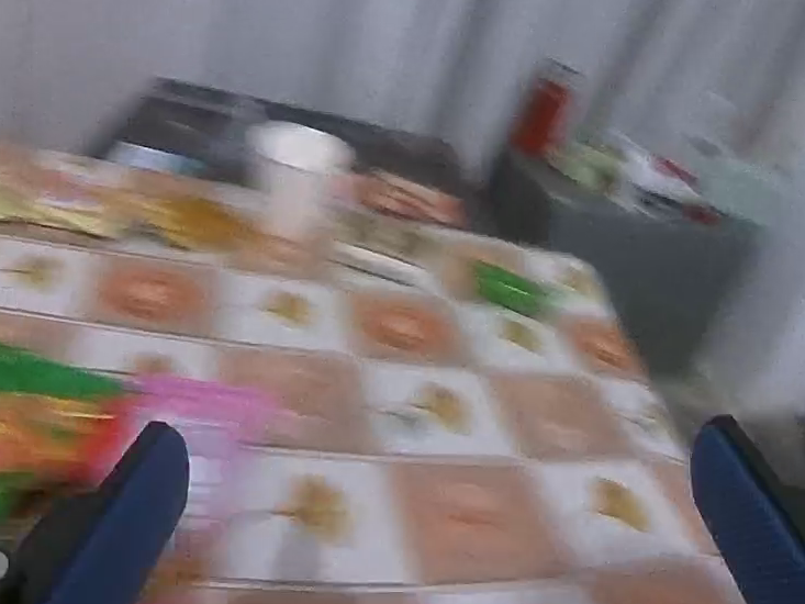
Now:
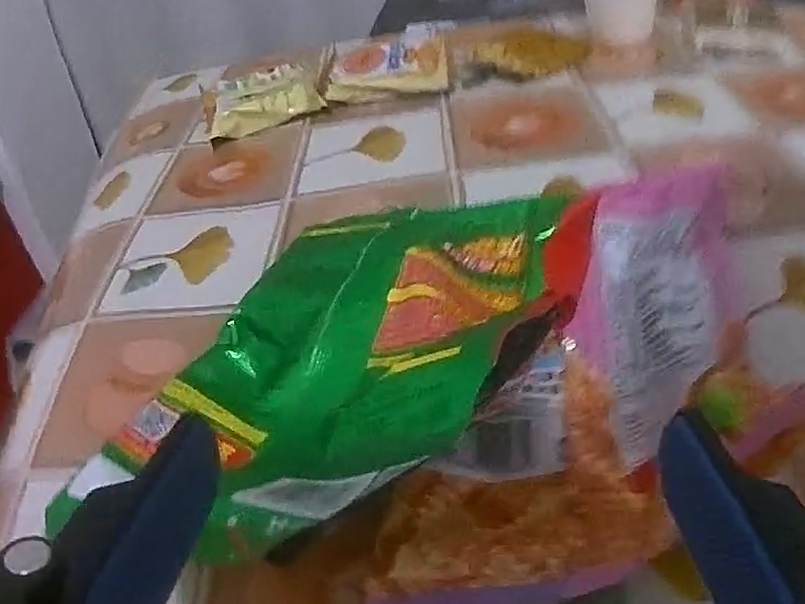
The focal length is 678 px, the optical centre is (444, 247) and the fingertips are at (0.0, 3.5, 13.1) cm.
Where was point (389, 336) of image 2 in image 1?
out of view
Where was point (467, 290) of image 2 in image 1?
[32, 438]
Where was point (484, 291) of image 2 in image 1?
[45, 442]
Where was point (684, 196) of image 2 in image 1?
[223, 411]
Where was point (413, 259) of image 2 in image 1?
out of view
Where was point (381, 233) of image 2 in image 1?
out of view
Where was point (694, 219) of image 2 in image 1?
[231, 428]
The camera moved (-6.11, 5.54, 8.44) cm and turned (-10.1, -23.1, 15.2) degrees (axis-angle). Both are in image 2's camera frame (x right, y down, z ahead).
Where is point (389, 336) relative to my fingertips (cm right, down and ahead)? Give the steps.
In image 1: out of view, so can't triangulate
Estimated depth ≈ 23.7 cm
Right of the camera = (x − centre x) × depth ÷ focal length = (389 − 444) × 23.7 ÷ 678 = -1.9 cm
Down from the camera = (y − centre y) × depth ÷ focal length = (336 − 247) × 23.7 ÷ 678 = 3.1 cm
From the fingertips = (right, down, depth) − fingertips = (-1.9, 3.1, 23.7) − (0.0, 3.5, 13.1) = (-1.9, -0.4, 10.6) cm
If I closed now, would that point be between the fingertips? no
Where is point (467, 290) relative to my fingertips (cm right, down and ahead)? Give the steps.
In image 1: (32, 438)
Lens distortion: too large to triangulate
Estimated depth ≈ 24.6 cm
Right of the camera = (x − centre x) × depth ÷ focal length = (467 − 444) × 24.6 ÷ 678 = 0.8 cm
Down from the camera = (y − centre y) × depth ÷ focal length = (290 − 247) × 24.6 ÷ 678 = 1.6 cm
From the fingertips = (right, down, depth) − fingertips = (0.8, 1.6, 24.6) − (0.0, 3.5, 13.1) = (0.8, -1.9, 11.5) cm
If I closed now, would that point be between the fingertips? no
